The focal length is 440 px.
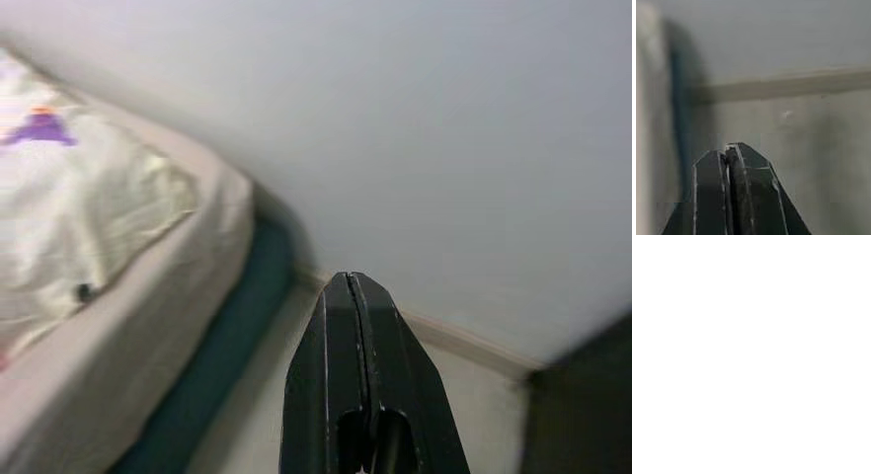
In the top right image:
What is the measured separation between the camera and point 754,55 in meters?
0.799

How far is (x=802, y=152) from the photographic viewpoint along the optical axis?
2.928ft

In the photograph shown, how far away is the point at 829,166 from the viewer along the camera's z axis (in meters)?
0.885

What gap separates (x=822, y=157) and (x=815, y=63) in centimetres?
18.2

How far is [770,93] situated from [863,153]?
0.696 feet

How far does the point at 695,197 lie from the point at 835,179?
2.687 ft

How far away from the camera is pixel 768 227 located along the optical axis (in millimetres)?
75

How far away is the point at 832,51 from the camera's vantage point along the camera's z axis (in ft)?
2.710

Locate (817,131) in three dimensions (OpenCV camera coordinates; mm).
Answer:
(125, 29, 913)

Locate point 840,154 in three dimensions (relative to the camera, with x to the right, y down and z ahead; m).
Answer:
(0.166, 0.072, 0.896)

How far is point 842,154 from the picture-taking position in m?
0.897

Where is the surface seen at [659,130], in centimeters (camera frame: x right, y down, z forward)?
(-10.5, 1.5, 49.8)

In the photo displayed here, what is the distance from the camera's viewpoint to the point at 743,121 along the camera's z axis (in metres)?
0.911

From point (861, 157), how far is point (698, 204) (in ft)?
2.781

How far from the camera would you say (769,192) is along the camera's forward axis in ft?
0.273

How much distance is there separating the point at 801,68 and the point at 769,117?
122 mm

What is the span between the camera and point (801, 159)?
88.6 cm

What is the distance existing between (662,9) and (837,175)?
457 millimetres
